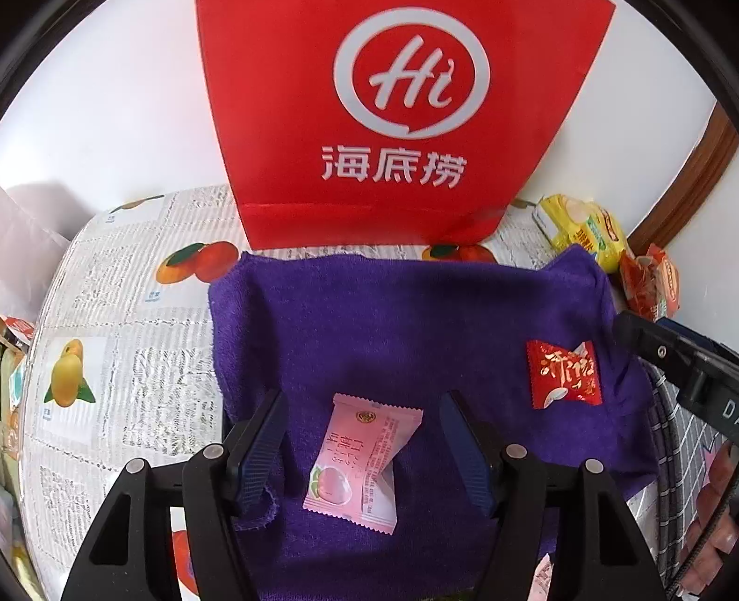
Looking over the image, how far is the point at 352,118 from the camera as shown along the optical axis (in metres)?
0.14

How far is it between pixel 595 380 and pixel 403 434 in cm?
17.1

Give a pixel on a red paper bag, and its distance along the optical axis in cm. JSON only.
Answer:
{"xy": [402, 113], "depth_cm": 13.7}

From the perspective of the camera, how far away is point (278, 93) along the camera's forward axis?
11.9 cm

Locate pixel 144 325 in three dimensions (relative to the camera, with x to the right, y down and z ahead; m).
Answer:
(-0.182, 0.017, 0.179)

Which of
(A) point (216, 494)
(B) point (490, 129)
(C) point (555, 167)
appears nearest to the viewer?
(A) point (216, 494)

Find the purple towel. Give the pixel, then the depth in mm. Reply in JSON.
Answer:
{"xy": [393, 319], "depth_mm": 202}

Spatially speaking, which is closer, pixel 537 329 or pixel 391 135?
pixel 391 135

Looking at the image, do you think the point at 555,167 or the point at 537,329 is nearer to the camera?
the point at 537,329

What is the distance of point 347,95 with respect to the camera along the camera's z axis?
125 millimetres

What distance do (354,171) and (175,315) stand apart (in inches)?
6.78

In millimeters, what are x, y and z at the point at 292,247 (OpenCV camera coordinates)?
(-65, -46, 237)

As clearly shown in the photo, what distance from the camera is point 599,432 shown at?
169 millimetres

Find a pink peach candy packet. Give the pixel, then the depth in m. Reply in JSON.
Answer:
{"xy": [358, 466], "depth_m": 0.129}

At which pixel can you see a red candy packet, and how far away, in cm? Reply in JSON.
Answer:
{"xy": [563, 372], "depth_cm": 17.8}

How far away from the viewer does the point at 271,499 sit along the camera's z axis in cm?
11.6

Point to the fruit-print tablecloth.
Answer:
(117, 347)

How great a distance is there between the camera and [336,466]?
5.22 inches

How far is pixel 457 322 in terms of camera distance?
0.687 ft

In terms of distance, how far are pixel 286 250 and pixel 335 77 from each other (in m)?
0.15

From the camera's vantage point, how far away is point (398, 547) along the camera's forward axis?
121mm

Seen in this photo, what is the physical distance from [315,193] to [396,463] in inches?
7.27
